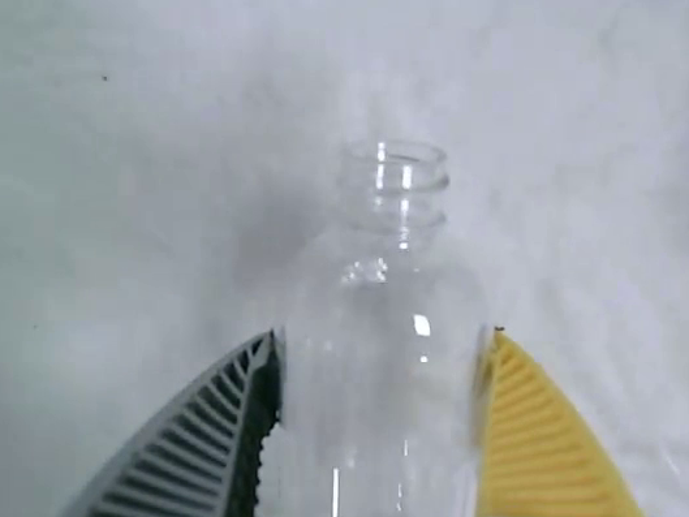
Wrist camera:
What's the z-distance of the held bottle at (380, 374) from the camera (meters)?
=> 0.135 metres
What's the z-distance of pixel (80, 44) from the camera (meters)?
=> 0.136 metres
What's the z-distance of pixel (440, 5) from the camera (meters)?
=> 0.127 metres
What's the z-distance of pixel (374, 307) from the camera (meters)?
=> 0.138 metres
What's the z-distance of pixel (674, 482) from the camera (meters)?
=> 0.141 metres
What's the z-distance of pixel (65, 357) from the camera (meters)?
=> 0.151 metres
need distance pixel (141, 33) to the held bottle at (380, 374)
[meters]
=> 0.095 metres
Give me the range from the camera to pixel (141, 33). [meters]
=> 0.134 metres
